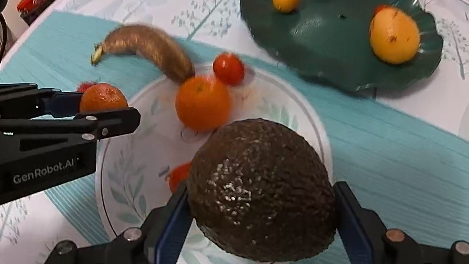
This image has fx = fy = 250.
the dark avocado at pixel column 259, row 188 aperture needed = 0.06 m
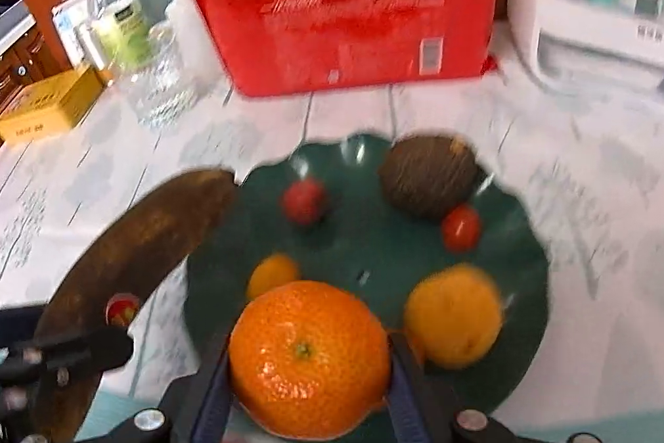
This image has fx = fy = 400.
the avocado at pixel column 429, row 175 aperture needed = 0.06 m
